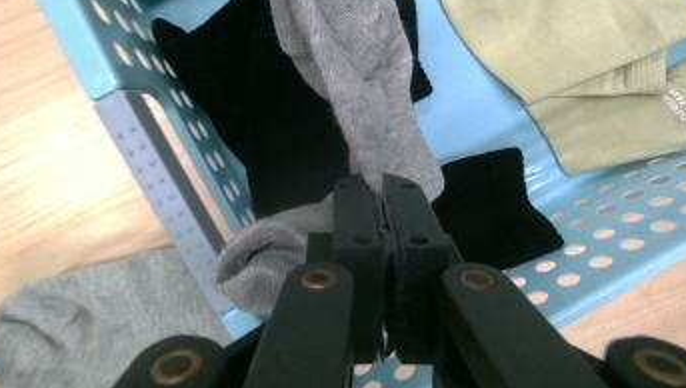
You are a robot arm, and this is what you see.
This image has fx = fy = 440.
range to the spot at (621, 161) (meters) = 0.23
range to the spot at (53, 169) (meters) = 0.21
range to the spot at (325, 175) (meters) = 0.20
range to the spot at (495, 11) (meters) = 0.22
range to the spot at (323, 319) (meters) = 0.06
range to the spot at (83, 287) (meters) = 0.20
